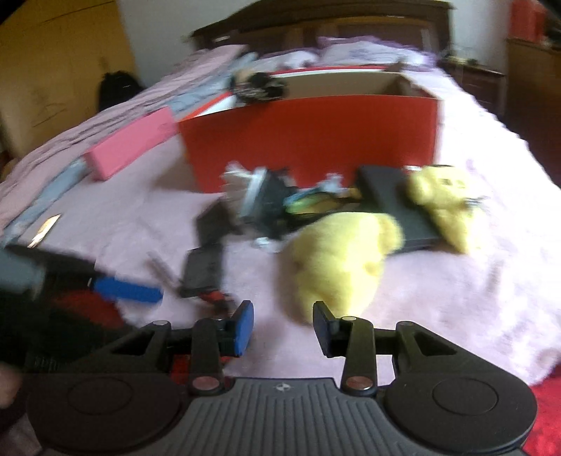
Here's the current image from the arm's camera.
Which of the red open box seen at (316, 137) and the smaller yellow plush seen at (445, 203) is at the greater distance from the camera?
The red open box lies farther out.

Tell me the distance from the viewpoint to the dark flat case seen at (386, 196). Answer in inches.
9.1 inches or so.

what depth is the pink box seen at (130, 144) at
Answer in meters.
The camera is 0.602 meters from the pink box seen at (130, 144).

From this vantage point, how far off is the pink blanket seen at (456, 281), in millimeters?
The camera is 195 millimeters from the pink blanket seen at (456, 281).

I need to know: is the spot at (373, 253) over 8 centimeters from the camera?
Yes.

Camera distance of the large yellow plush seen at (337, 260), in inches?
7.3 inches or so.

